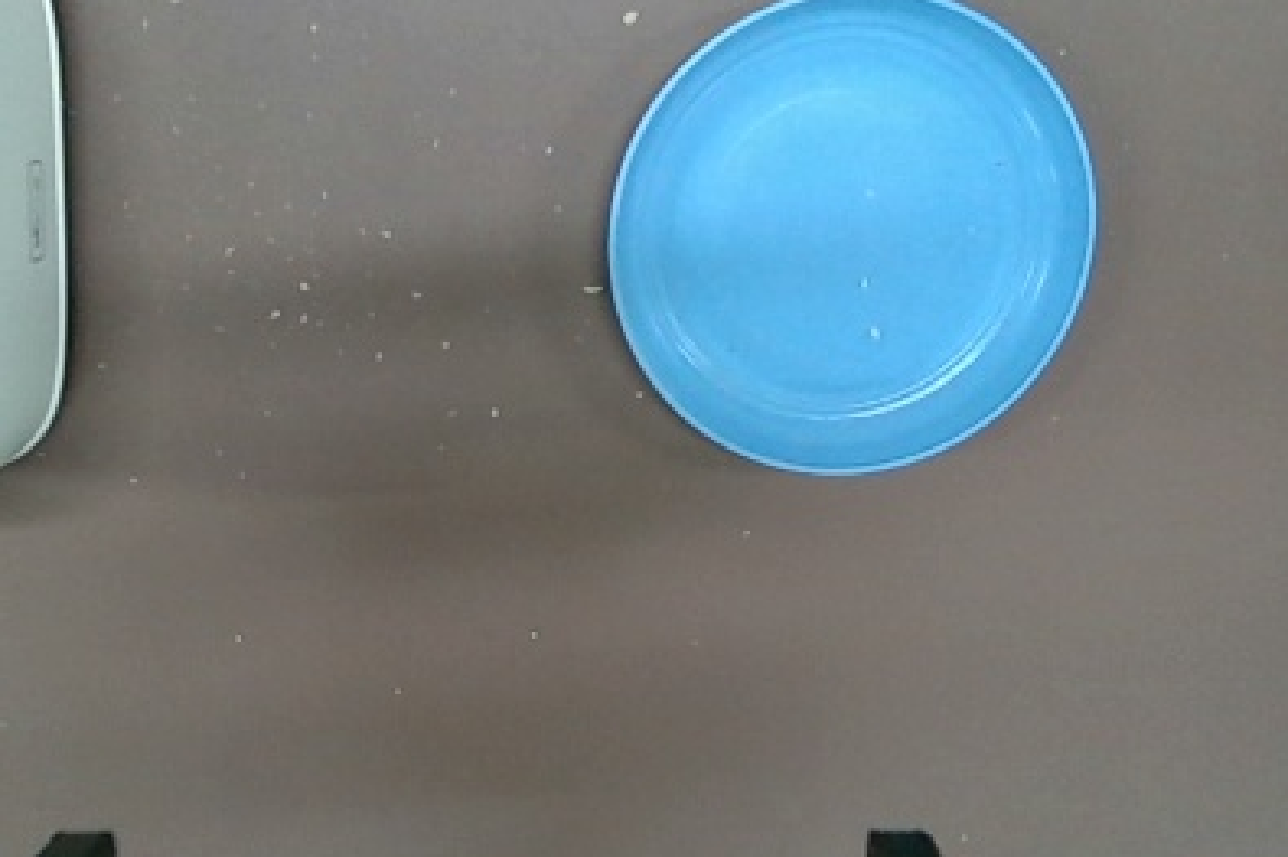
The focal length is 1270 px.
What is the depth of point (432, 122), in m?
0.509
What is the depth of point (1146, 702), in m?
0.602
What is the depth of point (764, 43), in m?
0.497
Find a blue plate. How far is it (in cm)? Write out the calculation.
Position in the image: (852, 210)
Edges: (611, 231), (1093, 231)
Apparent span = 1093 - 611 = 482 px
Physical span ~ 19.7 cm
Distance from the camera = focal length * physical span / apparent span = 1270 * 19.7 / 482 = 51.9 cm
